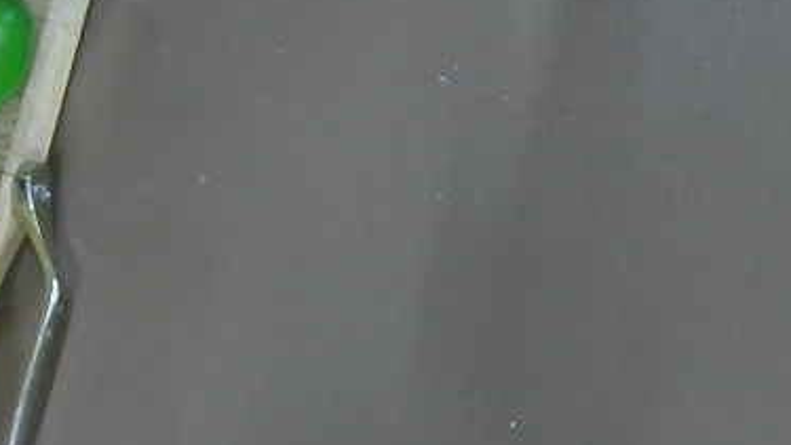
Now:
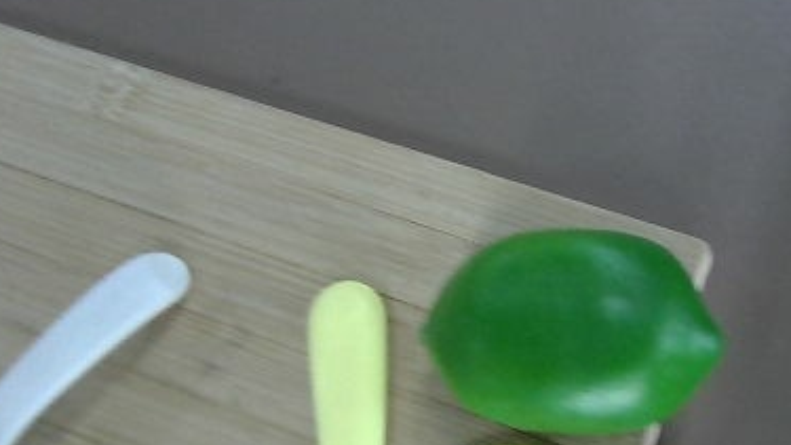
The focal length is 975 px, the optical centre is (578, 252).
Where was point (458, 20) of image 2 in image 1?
out of view
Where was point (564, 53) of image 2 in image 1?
out of view
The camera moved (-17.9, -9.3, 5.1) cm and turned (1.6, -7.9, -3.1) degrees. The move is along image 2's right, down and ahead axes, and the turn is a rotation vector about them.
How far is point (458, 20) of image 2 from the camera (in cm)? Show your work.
Match in image 1: out of view, so can't triangulate
Depth ≈ 28.9 cm
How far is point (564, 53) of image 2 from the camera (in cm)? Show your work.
Match in image 1: out of view, so can't triangulate
Depth ≈ 28.2 cm
